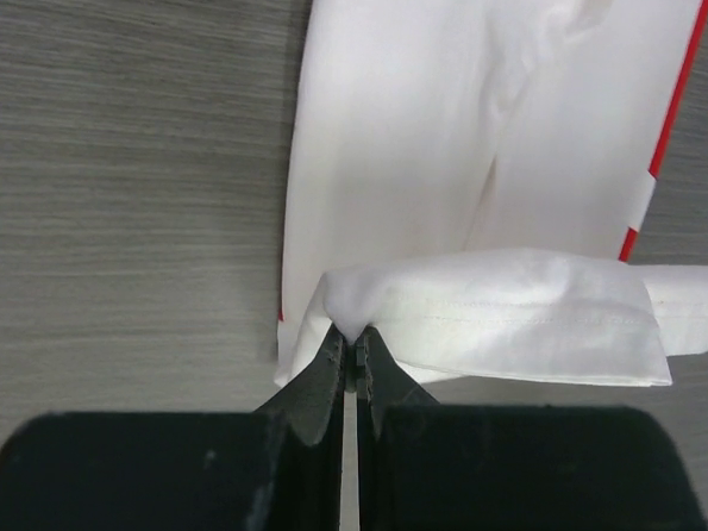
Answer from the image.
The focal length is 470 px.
Operator: Would you say the spot at pixel (451, 113) or the spot at pixel (638, 456) is farther from the camera?
[A] the spot at pixel (638, 456)
[B] the spot at pixel (451, 113)
Robot: B
Operator: Give me the depth of the spot at pixel (432, 223).
[A] 2.5 cm
[B] 5.5 cm
[C] 26.5 cm
[D] 12.1 cm
Robot: C
Operator: Which lies at the greater depth: the spot at pixel (647, 263) or the spot at pixel (544, 136)?
[A] the spot at pixel (647, 263)
[B] the spot at pixel (544, 136)
Robot: A
Operator: Depth reading at the spot at pixel (276, 5)?
[A] 8.7 cm
[B] 13.5 cm
[C] 21.0 cm
Robot: C
Operator: How far off is the spot at pixel (421, 254) from whoever took this picture?
[A] 100.7 cm
[B] 27.0 cm
[C] 194.5 cm
[D] 52.1 cm
Robot: B
